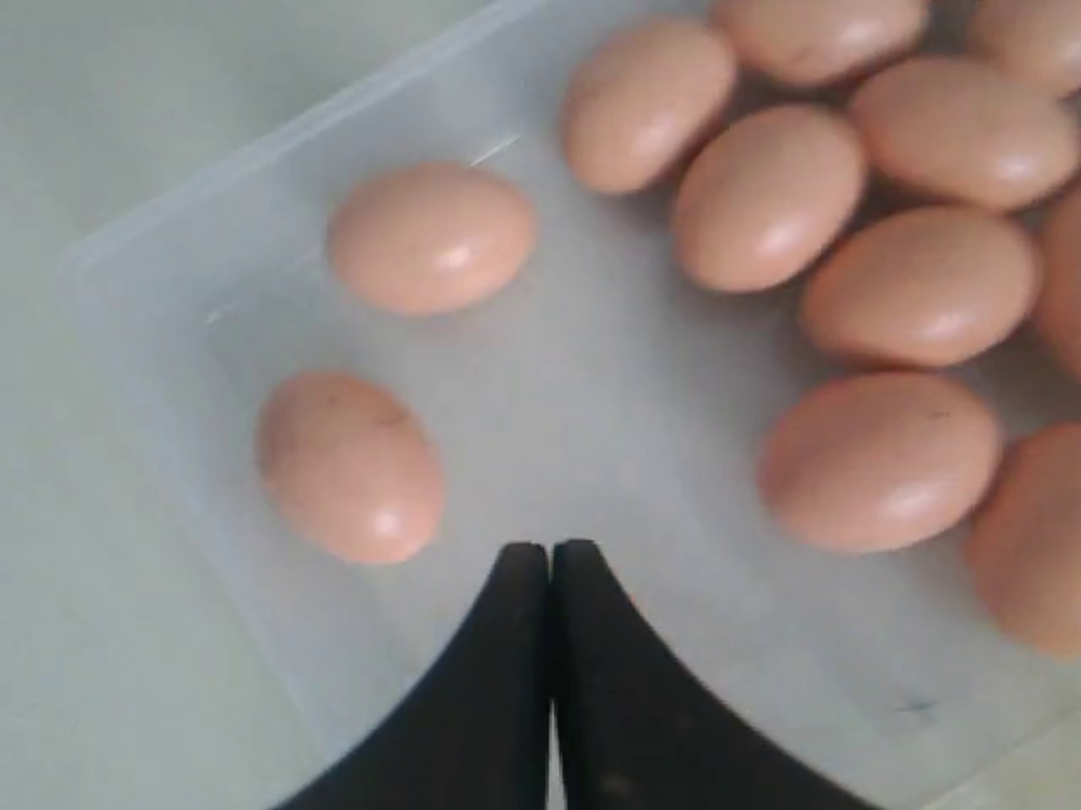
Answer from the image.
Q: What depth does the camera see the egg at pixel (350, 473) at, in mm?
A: 205 mm
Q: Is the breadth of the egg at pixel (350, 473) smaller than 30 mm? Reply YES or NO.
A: NO
